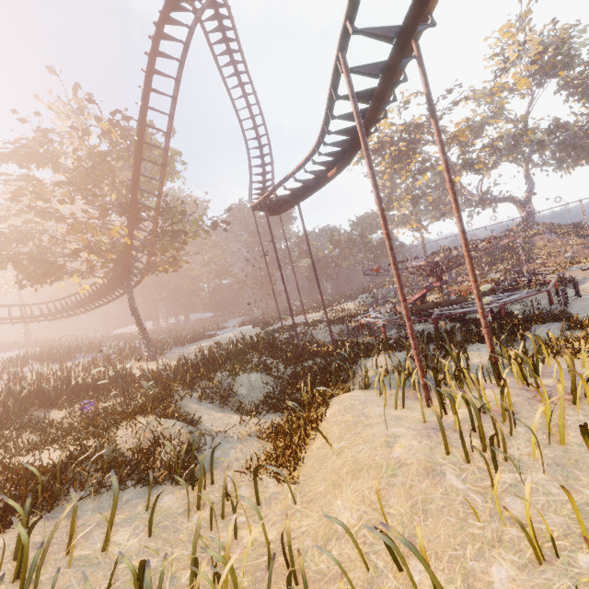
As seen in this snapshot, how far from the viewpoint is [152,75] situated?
50.9ft

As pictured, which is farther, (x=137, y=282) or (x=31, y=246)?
(x=137, y=282)

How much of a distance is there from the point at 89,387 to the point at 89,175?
12986 mm

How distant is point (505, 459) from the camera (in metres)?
4.54

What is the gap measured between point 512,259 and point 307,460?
43.7 m

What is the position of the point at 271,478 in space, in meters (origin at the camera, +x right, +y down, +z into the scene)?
(-0.52, 4.24, 6.80)

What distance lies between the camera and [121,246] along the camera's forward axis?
19547mm

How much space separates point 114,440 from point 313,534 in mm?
6076

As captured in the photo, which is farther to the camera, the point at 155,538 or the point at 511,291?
the point at 511,291

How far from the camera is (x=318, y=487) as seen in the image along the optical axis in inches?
230

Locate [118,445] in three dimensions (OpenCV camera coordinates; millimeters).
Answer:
(-4645, 3990, 7762)

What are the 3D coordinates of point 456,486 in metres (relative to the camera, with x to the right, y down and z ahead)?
(2.39, 2.82, 4.32)

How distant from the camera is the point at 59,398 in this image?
13727 millimetres

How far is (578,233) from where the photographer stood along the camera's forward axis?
38.3 meters

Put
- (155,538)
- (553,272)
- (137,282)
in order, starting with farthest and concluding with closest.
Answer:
1. (553,272)
2. (137,282)
3. (155,538)

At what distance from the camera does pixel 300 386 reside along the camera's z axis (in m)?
12.8

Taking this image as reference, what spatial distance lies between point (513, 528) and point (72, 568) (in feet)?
19.8

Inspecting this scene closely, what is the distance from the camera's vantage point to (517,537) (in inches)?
134

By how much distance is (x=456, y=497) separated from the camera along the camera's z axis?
417cm

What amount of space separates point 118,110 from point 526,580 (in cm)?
2610

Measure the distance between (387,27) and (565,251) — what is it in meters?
39.5

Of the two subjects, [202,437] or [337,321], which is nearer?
[202,437]

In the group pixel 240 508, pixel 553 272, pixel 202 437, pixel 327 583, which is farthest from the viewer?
pixel 553 272
